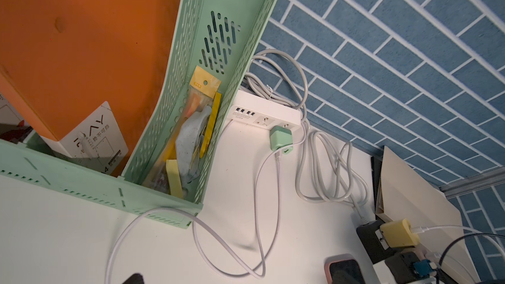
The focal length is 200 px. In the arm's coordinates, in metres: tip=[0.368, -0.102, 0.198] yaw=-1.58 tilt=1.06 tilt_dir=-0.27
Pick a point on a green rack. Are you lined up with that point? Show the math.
Green rack: at (228, 5)
Where the gripper would land if it went straight down: (175, 282)
Offset right in the image ≈ -0.002 m
Offset up in the image ≈ 0.322 m
Image right, in the arm's axes = (cos(yaw), sin(yaw)) = (cos(-1.58), sin(-1.58)) = (-0.009, -1.000)
Image up, in the arm's axes = (-sin(yaw), cos(yaw)) = (1.000, -0.009)
Move = offset right · image right + offset up · image up = -0.002 · (-0.009, -1.000) + 0.322 · (1.000, -0.009) = (0.322, -0.001) m
Goal = tip + move = (0.368, -0.102) + (0.322, -0.001) = (0.690, -0.103) m
Distance to move = √(0.322² + (-0.001)²) = 0.322 m
Lined up (within 0.02 m)? 0.322 ≥ 0.02, so no
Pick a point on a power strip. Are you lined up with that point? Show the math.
Power strip: at (255, 111)
Where the gripper would land if it went straight down: (175, 282)
Offset right in the image ≈ 0.097 m
Offset up in the image ≈ 0.263 m
Image right, in the arm's axes = (cos(yaw), sin(yaw)) = (cos(-1.58), sin(-1.58)) = (-0.009, -1.000)
Image up, in the arm's axes = (-sin(yaw), cos(yaw)) = (1.000, -0.009)
Move = offset right · image right + offset up · image up = 0.097 · (-0.009, -1.000) + 0.263 · (1.000, -0.009) = (0.262, -0.099) m
Goal = tip + move = (0.368, -0.102) + (0.262, -0.099) = (0.630, -0.201) m
Distance to move = √(0.262² + (-0.099)²) = 0.280 m
Lined up (within 0.02 m)? 0.280 ≥ 0.02, so no
